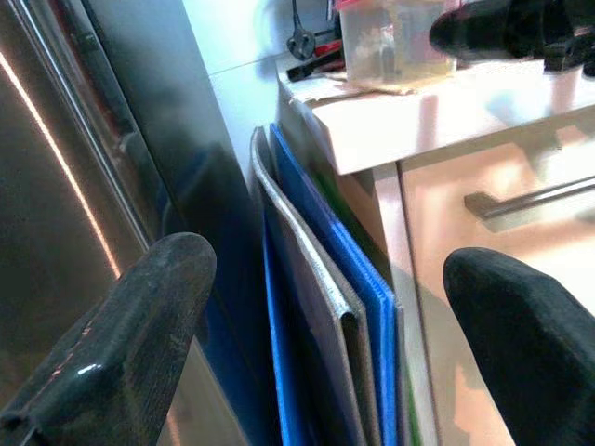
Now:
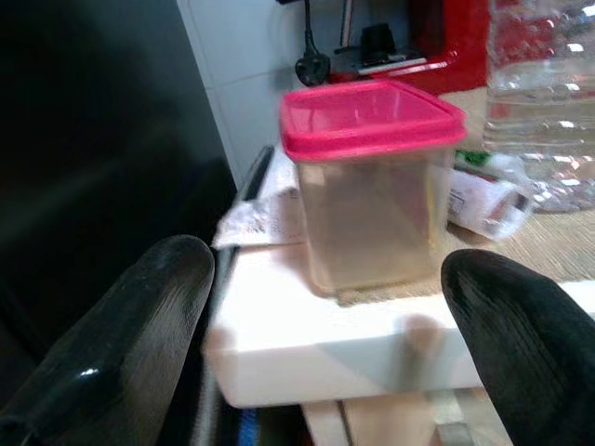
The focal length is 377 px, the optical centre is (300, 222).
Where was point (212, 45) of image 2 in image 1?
[206, 38]
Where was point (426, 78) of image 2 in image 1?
hidden
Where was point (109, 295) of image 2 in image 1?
on the gripper
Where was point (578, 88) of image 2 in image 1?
out of view
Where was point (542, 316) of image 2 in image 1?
on the gripper
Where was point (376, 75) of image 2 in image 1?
hidden
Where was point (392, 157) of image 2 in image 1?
out of view
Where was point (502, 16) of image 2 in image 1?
out of view
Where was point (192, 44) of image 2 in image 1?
[189, 38]
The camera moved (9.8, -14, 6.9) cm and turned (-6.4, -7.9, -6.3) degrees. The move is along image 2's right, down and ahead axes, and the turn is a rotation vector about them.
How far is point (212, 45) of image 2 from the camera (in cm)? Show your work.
Match in image 1: (206, 38)
Lens distortion: small
Without the rotation = (206, 38) rotated by (6.4, 7.9, 6.3) degrees = (279, -20)
Disparity in x = 279 − 212 = 67 px
Pixels from centre = 279 − 300 = -21 px
Depth = (focal length × move right − pixels from centre × move ahead) ÷ disparity = (377 × 9.8 − (-21) × 6.9) ÷ 67 = (3694.6 − (-144.9)) ÷ 67 = 3839.5 ÷ 67 = 57.3 cm
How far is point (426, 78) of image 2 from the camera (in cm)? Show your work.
Match in image 1: hidden, so can't triangulate
Depth by eye ≈ 41.3 cm
